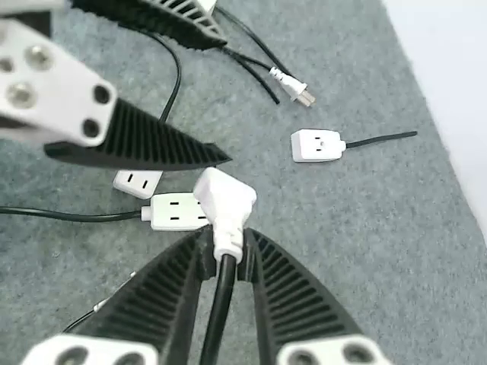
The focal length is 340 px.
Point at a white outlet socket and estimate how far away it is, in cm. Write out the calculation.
Pixel: (175, 211)
Edges: (175, 193), (175, 230)
Size in pixels = 230 - 193 = 37 px
Physical size ≈ 2.9 cm
Distance = focal length × physical size / size in pixels = 340 × 2.9 / 37 = 26.6 cm
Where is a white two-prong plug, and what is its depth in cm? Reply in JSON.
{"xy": [226, 199], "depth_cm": 13.3}
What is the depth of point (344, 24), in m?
0.403
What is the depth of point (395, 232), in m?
0.390
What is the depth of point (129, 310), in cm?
8.5
